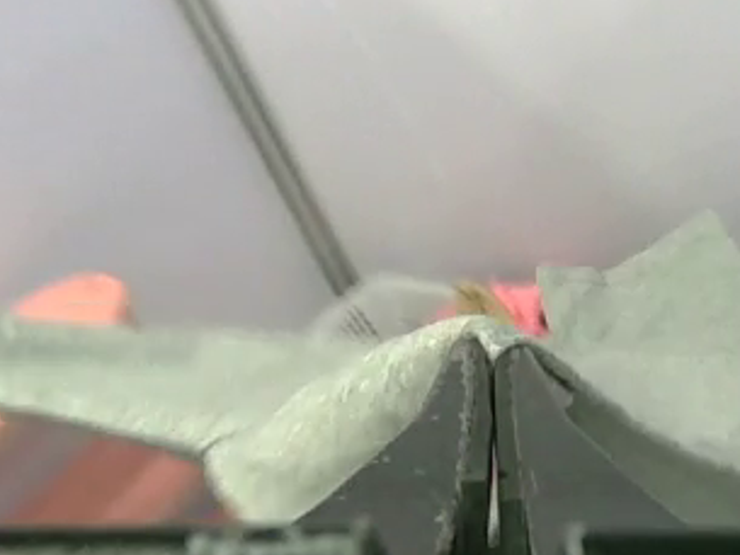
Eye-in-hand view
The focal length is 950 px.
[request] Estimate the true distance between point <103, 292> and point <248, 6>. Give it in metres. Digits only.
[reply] 0.384
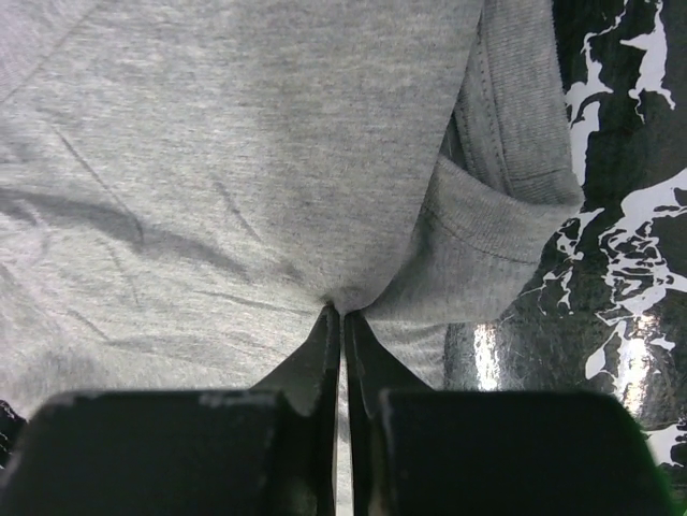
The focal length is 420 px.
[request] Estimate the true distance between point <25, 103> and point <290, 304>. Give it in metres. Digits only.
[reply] 0.111
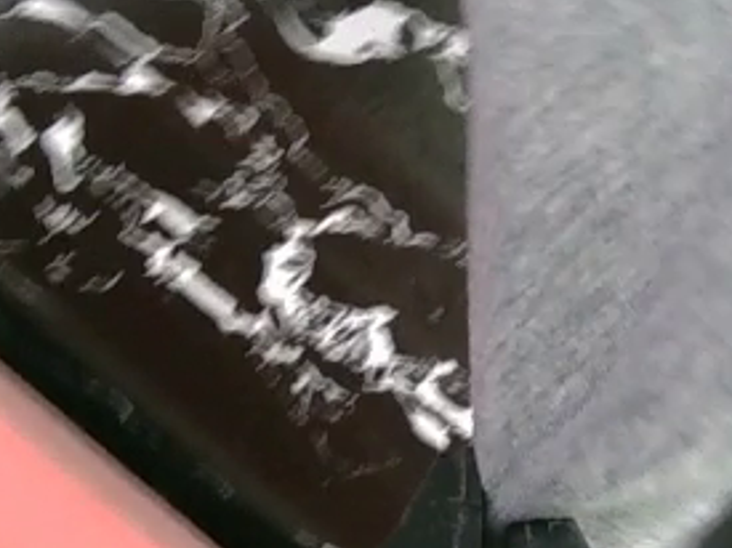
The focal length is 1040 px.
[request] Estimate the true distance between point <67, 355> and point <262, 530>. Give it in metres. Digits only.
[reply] 0.091
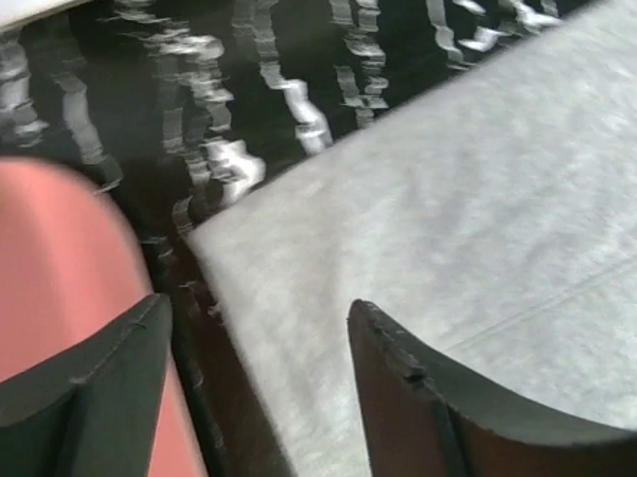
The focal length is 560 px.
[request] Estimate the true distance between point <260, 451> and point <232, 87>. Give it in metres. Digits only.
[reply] 0.240
